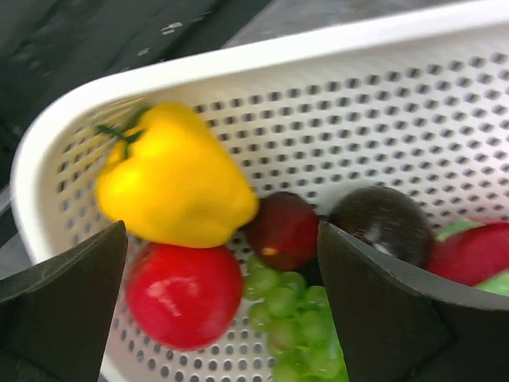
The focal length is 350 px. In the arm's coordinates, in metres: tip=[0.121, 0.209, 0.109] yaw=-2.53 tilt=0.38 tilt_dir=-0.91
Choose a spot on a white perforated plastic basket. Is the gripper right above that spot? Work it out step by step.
White perforated plastic basket: pixel (394, 101)
Where the gripper would land: (222, 197)
Error right in the picture ≈ 0.106 m
Error up in the picture ≈ 0.036 m
Picture right, in the arm's axes = (cos(yaw), sin(yaw)) = (cos(-2.53), sin(-2.53)) = (-0.819, -0.574)
Picture up, in the arm's axes = (-sin(yaw), cos(yaw)) = (0.574, -0.819)
Move = error right * picture right + error up * picture up = 0.106 * (-0.819, -0.574) + 0.036 * (0.574, -0.819) = (-0.066, -0.090) m
Goal = tip + move = (0.121, 0.209) + (-0.066, -0.090) = (0.055, 0.119) m
Distance to move = sqrt((-0.066)^2 + (-0.090)^2) = 0.112 m
Lined up (within 0.02 m)? 0.112 >= 0.02, so no
